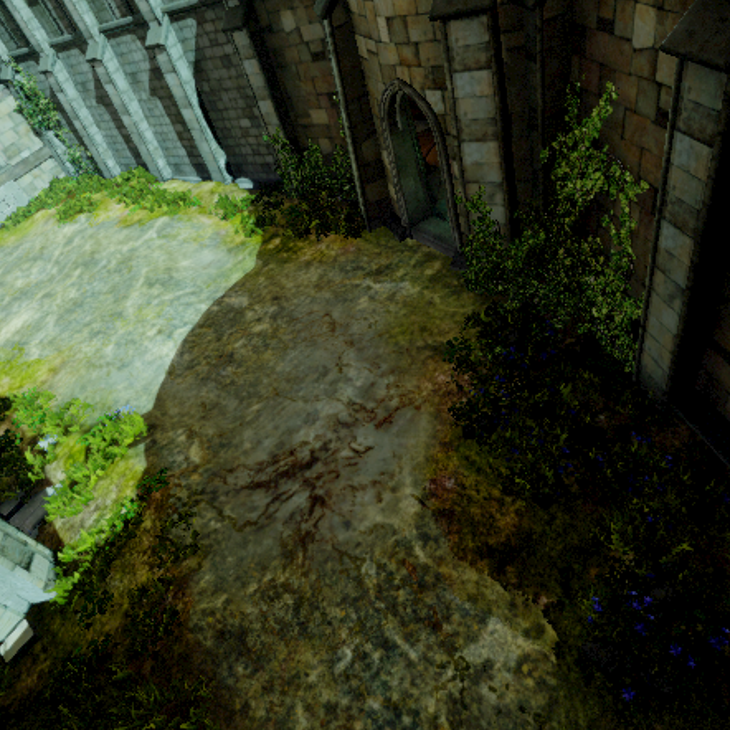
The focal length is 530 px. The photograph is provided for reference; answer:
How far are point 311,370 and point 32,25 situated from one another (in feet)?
60.5

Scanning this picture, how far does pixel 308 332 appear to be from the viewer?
38.7 ft

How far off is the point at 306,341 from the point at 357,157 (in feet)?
15.3

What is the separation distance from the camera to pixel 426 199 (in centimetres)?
1271

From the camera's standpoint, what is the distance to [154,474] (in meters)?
9.92

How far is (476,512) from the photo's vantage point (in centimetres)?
808

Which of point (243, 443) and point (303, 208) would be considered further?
point (303, 208)

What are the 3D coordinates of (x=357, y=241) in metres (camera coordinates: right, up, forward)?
(-0.21, 3.30, 13.71)

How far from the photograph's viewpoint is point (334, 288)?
12.7 metres

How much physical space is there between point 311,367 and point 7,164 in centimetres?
2078

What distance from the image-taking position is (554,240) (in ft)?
32.3

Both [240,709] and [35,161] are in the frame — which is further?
[35,161]

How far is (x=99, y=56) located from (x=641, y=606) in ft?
68.0

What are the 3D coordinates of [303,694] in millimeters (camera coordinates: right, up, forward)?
(-810, -4130, 7251)

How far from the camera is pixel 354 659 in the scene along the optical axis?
7.32 meters

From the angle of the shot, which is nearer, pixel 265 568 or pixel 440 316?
pixel 265 568

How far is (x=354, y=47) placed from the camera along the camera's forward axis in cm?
1068

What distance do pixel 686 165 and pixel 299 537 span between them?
7.22 metres

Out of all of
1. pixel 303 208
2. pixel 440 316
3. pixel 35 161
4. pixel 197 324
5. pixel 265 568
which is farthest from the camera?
pixel 35 161

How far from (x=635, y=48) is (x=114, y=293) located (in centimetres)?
1366

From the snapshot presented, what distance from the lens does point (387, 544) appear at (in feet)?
26.8

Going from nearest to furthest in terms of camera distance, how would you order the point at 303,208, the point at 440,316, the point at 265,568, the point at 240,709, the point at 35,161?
the point at 240,709, the point at 265,568, the point at 440,316, the point at 303,208, the point at 35,161

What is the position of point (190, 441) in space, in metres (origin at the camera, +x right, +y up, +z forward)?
(-3.40, -1.44, 10.38)
